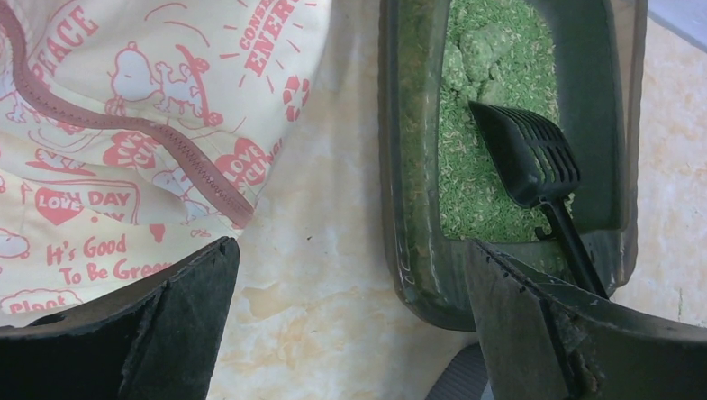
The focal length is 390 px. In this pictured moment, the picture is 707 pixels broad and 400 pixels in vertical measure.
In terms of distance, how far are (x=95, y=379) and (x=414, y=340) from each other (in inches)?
13.26

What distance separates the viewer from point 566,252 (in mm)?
347

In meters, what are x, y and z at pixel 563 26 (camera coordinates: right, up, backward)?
(0.233, 0.193, -0.429)

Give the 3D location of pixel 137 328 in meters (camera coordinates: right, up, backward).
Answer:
(-0.045, -0.027, -0.080)

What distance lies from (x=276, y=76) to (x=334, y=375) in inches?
10.07

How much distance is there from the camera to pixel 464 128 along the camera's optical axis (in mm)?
382

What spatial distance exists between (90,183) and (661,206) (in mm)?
625

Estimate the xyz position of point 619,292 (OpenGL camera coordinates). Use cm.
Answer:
(32.1, -11.2, -47.0)

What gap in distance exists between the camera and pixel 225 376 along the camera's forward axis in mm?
310

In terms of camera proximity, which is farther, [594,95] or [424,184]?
[594,95]

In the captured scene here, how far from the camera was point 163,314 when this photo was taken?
0.298 feet

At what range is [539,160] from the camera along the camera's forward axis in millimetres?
346

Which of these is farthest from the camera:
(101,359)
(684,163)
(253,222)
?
(684,163)

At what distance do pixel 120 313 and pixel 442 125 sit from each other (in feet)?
1.117

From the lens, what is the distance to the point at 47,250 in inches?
9.81

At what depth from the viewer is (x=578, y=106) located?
41.5 centimetres

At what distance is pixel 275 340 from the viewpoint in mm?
325

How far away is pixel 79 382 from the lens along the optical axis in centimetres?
6.3

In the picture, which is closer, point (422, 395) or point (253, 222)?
point (253, 222)

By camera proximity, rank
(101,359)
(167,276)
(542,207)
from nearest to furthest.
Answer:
(101,359)
(167,276)
(542,207)

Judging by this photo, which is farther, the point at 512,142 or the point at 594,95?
the point at 594,95

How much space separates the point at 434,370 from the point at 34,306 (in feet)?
1.082

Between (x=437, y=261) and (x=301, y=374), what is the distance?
0.505 feet
